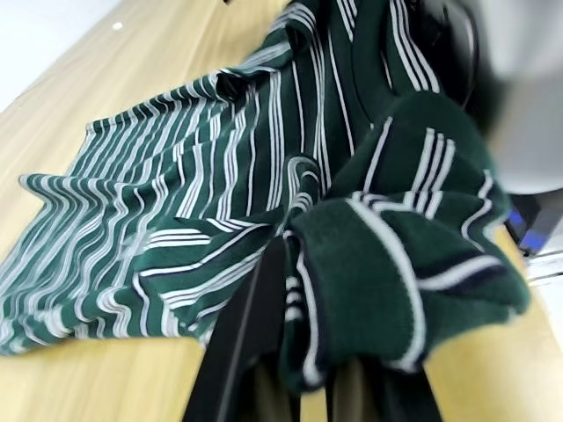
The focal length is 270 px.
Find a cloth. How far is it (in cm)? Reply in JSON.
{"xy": [329, 144], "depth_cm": 17.1}
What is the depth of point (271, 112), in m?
0.216
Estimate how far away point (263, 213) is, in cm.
16.7
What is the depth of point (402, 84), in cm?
14.7
